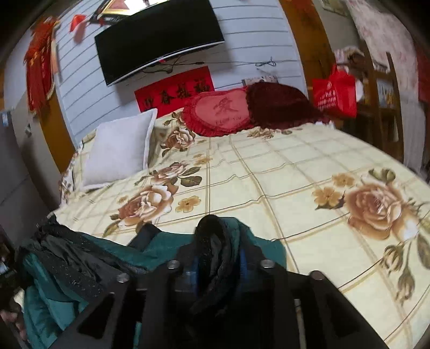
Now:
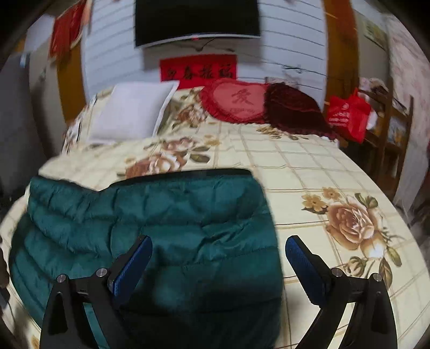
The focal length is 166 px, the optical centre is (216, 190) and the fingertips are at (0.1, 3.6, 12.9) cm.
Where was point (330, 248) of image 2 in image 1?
[359, 246]
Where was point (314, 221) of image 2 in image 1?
[333, 219]
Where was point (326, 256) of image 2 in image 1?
[357, 259]
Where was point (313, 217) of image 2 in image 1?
[331, 215]
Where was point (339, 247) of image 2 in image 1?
[369, 241]
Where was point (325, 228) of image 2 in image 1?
[347, 223]
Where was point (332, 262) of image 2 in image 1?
[365, 263]
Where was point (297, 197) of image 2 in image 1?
[307, 195]
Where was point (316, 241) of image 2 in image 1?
[341, 244]
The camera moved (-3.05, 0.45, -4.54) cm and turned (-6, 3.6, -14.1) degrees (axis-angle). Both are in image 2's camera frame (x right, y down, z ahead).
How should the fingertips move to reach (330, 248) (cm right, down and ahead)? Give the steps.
Same point in image 1: (359, 246)
Lens distortion: too large to triangulate
Depth by eye ≈ 21.2 cm
Right of the camera ≈ 18.6 cm
Down from the camera ≈ 9.4 cm
From the fingertips = (right, down, depth) - fingertips = (18.6, 9.4, 21.2) - (0.1, 3.6, 12.9) = (18.5, 5.8, 8.3) cm
Between the fingers? no
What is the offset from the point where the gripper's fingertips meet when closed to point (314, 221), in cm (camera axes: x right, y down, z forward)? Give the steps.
Same point in image 1: (333, 219)
Lens distortion: too large to triangulate
Depth by eye ≈ 26.0 cm
Right of the camera ≈ 17.9 cm
Down from the camera ≈ 5.7 cm
From the fingertips = (right, down, depth) - fingertips = (17.9, 5.7, 26.0) - (0.1, 3.6, 12.9) = (17.8, 2.1, 13.1) cm
Between the fingers? no
